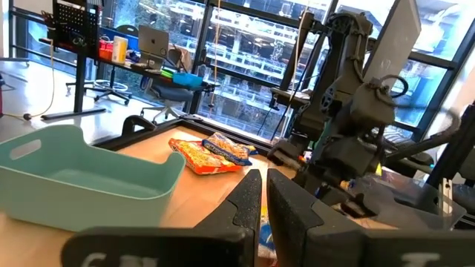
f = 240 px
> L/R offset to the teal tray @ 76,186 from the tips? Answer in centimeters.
left: 18.2
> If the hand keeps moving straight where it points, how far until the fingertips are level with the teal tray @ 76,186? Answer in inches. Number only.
4.7
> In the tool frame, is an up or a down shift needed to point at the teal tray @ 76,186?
down
